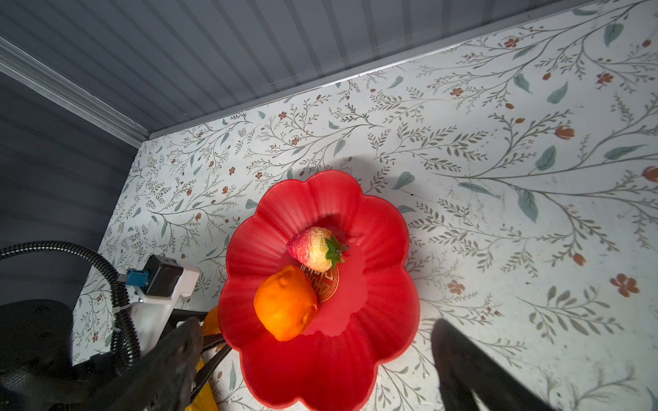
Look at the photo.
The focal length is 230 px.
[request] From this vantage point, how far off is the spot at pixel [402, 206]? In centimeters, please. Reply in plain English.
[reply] The distance between the lens and the spot at pixel [402, 206] is 30.1 cm.
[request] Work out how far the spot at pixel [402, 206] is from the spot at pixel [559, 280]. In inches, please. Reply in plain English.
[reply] A string stretched from the spot at pixel [402, 206] to the spot at pixel [559, 280] would measure 6.2 in.
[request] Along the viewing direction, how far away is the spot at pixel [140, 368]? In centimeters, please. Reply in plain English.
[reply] From the lens, the spot at pixel [140, 368] is about 6.8 cm away.
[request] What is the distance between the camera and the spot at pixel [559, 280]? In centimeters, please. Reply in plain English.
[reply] Seen from the camera, the spot at pixel [559, 280] lies at a depth of 21.6 cm.
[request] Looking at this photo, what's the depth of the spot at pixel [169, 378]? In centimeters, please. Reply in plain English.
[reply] Seen from the camera, the spot at pixel [169, 378] lies at a depth of 7.6 cm.
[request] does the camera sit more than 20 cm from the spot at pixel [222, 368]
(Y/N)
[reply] Y
